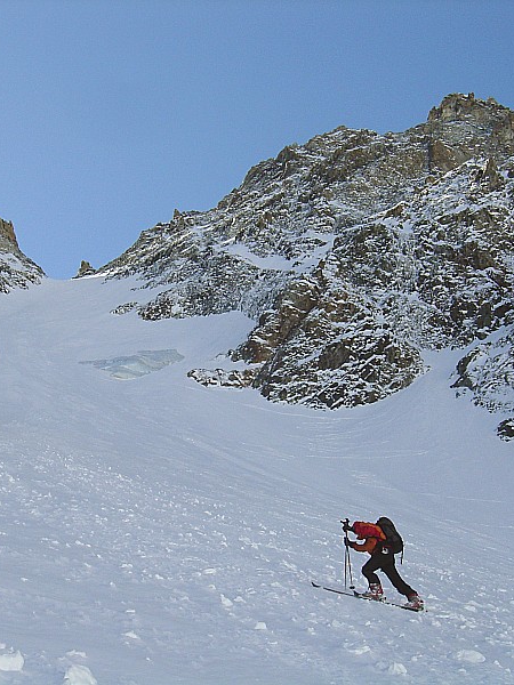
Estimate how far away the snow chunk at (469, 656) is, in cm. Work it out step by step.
Endpoints: (456, 655), (485, 658)
Real size ≈ 33.5 cm
Size in pixels = √((485 − 456)² + (658 − 655)²) = 29 px
Focal length ≈ 660 px
Distance = focal length × real size / size in pixels = 660 × 33.5 / 29 = 762.4 cm
